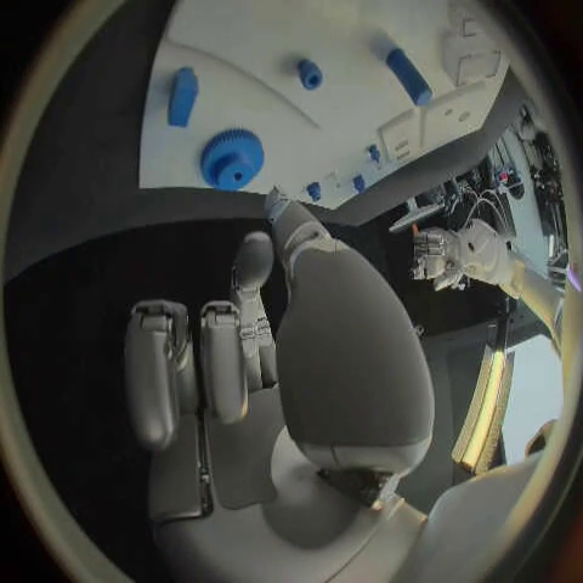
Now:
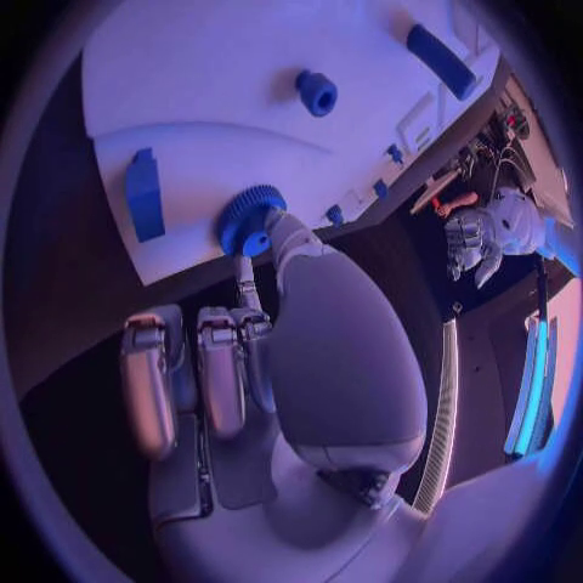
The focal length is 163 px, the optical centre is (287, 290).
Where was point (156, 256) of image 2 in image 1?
[159, 161]
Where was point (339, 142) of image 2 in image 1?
[324, 121]
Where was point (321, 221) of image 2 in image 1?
[301, 194]
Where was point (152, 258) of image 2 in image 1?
[155, 161]
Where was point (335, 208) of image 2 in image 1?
[316, 185]
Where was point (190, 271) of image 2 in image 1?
[178, 195]
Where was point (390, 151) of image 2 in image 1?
[370, 149]
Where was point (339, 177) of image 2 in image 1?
[321, 154]
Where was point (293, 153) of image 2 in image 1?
[286, 115]
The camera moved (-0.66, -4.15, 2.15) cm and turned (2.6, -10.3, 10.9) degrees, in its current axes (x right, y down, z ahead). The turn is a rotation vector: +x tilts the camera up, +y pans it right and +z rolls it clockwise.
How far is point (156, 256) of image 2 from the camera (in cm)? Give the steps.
In image 1: (159, 161)
Lens distortion: too large to triangulate
Estimated depth ≈ 9.4 cm
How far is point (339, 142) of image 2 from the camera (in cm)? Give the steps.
In image 1: (324, 121)
Lens distortion: too large to triangulate
Estimated depth ≈ 10.1 cm
